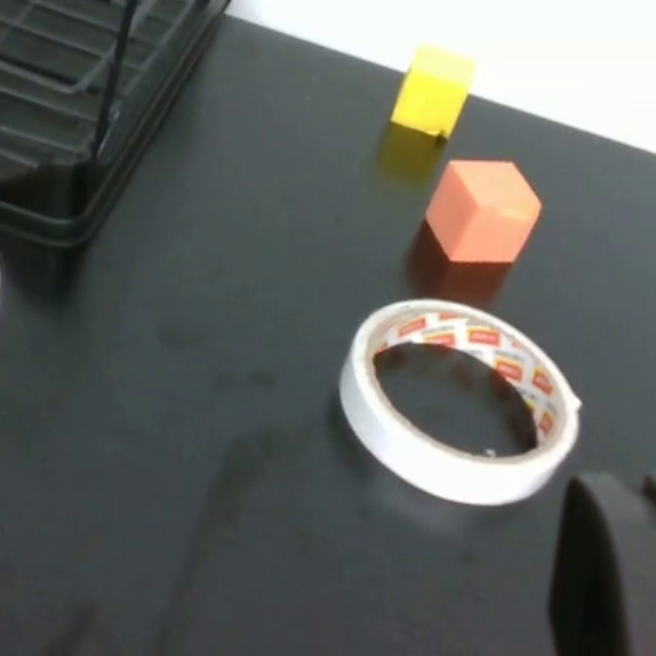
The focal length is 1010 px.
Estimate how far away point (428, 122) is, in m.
0.587
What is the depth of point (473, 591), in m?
0.356
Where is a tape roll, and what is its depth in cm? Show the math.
Position in the image: (459, 476)
Endpoints: (352, 350), (565, 457)
Apparent size = sqrt((565 - 352)^2 + (457 - 350)^2) = 238 px
Real size: about 9.0 cm
Depth = focal length * real size / apparent size = 1010 * 9.0 / 238 = 38.2 cm
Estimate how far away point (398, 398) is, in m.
0.419
